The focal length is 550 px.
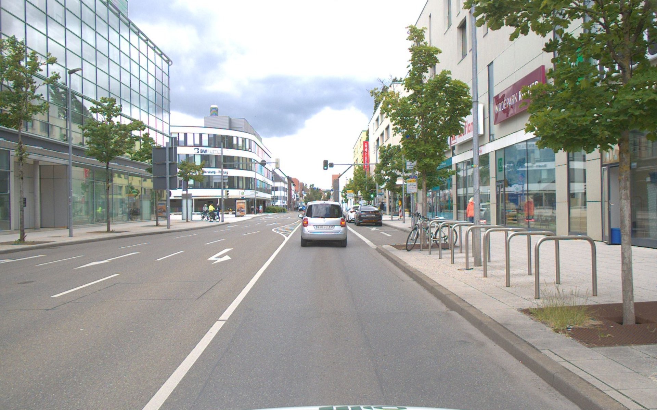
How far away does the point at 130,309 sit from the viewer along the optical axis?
26.6 feet

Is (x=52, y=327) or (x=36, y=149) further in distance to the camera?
(x=36, y=149)

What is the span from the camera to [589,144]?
20.7ft

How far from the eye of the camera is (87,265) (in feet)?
50.6

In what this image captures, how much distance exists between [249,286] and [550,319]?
5.41 metres

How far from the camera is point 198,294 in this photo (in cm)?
921

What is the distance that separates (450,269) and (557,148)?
226 inches

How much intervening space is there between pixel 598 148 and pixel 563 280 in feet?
12.1

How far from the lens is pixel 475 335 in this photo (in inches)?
254

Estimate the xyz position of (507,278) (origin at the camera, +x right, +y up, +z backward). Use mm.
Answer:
(3170, -1334, -10095)

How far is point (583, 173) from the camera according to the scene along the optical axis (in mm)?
18954

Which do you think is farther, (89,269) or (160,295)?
(89,269)

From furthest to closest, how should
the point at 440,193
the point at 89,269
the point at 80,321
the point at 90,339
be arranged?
the point at 440,193, the point at 89,269, the point at 80,321, the point at 90,339

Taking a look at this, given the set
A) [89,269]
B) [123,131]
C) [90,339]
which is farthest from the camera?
[123,131]

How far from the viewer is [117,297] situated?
929 cm

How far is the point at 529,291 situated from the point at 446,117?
9.18 m

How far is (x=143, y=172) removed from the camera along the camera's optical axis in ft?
155

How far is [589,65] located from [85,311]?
7401mm

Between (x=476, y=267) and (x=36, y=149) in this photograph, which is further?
(x=36, y=149)

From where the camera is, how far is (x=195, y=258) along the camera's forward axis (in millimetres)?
15891

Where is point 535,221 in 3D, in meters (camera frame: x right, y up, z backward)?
(9.20, -0.85, -25.26)

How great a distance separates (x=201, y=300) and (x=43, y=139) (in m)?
28.2

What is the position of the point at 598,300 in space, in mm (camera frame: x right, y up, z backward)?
(3678, -1312, -7662)
